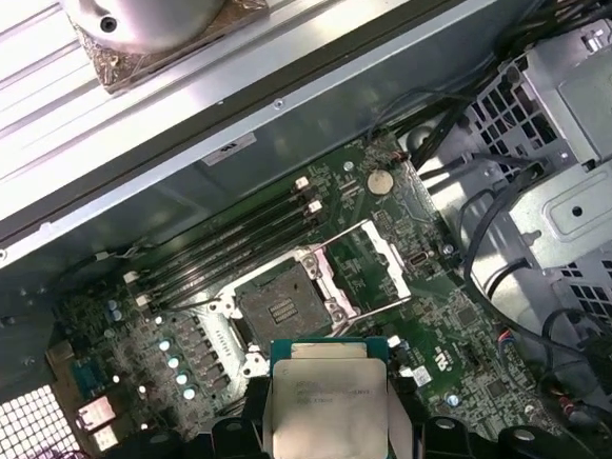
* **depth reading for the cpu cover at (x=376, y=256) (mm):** 325
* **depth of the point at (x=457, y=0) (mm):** 185
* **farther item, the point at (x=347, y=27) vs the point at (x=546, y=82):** point at (x=347, y=27)
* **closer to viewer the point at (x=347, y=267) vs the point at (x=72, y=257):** point at (x=72, y=257)
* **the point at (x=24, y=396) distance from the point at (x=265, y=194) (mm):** 210
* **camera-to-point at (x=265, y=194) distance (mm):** 329
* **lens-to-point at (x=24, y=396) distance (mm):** 261
